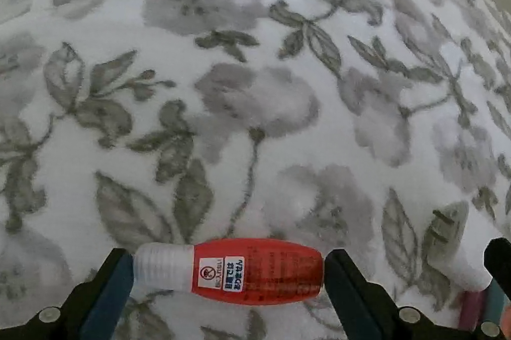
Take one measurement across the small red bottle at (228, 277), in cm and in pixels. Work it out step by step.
Actual size: about 2.4 cm
Endpoints: (228, 239), (228, 302)
Apparent size = 302 - 239 = 63 px
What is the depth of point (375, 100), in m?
0.17
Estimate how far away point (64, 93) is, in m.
0.15
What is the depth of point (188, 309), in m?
0.13
